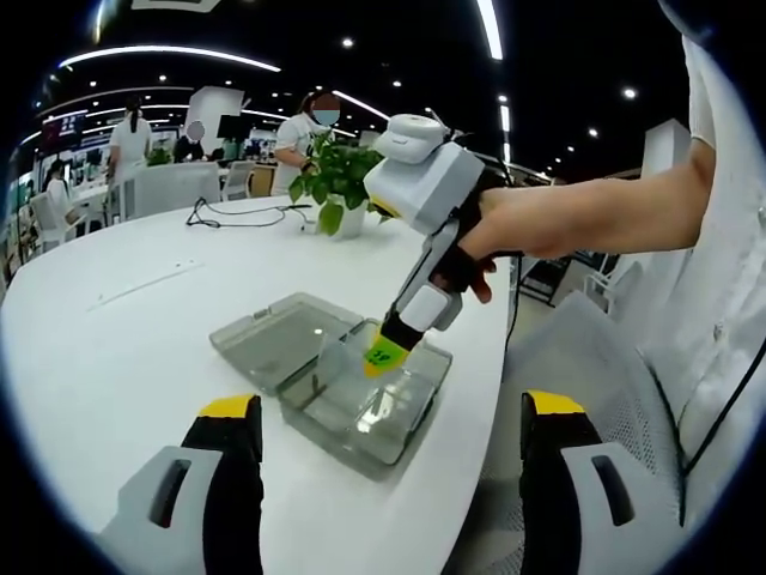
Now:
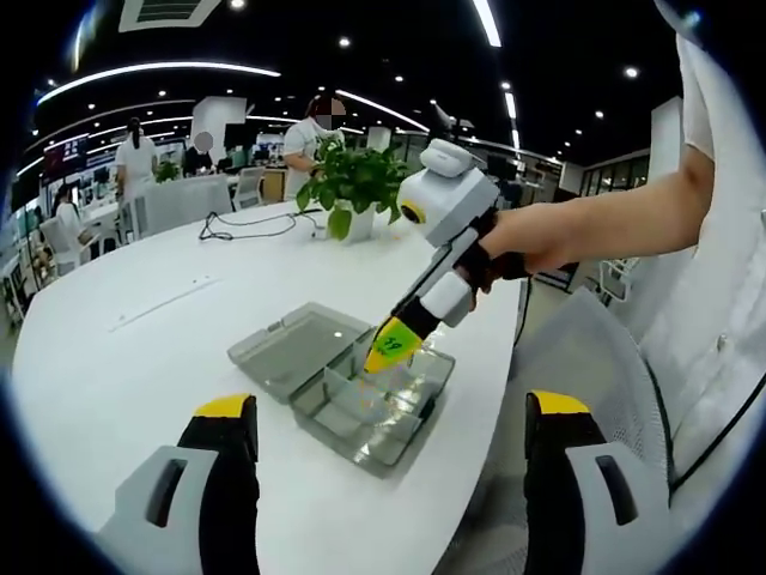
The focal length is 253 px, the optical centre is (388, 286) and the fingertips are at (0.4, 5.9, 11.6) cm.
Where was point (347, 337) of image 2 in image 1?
[339, 329]
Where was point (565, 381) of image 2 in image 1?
[559, 383]
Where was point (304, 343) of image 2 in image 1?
[292, 332]
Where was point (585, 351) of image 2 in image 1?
[580, 353]
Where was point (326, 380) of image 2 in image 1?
[316, 372]
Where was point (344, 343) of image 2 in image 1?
[336, 334]
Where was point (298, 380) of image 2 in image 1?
[286, 370]
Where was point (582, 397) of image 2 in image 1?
[576, 398]
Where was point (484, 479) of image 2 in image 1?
[481, 483]
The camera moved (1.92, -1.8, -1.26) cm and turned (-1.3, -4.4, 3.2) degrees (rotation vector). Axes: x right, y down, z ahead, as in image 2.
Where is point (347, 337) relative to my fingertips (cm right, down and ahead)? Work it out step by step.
Same point in image 1: (339, 329)
Lens distortion: small
Corrected for the turn = (339, 329) rotated by (1.3, 4.4, -3.2) degrees = (361, 325)
Parallax in x = 361 - 347 = 14 px
Pixels from centre = 361 - 388 = -27 px
Depth = (focal length × move right - pixels from centre × move ahead) / parallax = (253 × 1.92 - (-27) × (-1.26)) / 14 = (485.76 - 34.02) / 14 = 451.74 / 14 = 32.3 cm
Right of the camera ≈ -5.3 cm
Down from the camera ≈ 6.7 cm
Offset = (right, down, depth) - fingertips = (-5.3, 6.7, 32.3) - (0.4, 5.9, 11.6) = (-5.7, 0.8, 20.7) cm
Between the fingers? no
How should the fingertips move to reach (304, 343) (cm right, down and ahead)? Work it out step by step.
Same point in image 1: (292, 332)
Lens distortion: small
Corrected for the turn = (292, 332) rotated by (1.3, 4.4, -3.2) degrees = (316, 330)
Parallax in y = 330 - 343 = -13 px
Pixels from centre = 330 - 286 = 44 px
Depth = (focal length × move down - pixels from centre × move ahead) / parallax = (253 × (-1.8) - 44 × (-1.26)) / (-13) = (-455.4 - (-55.44)) / (-13) = -399.96 / (-13) = 30.8 cm
Right of the camera ≈ -10.8 cm
Down from the camera ≈ 7.4 cm
Offset = (right, down, depth) - fingertips = (-10.8, 7.4, 30.8) - (0.4, 5.9, 11.6) = (-11.2, 1.5, 19.2) cm
Between the fingers? no
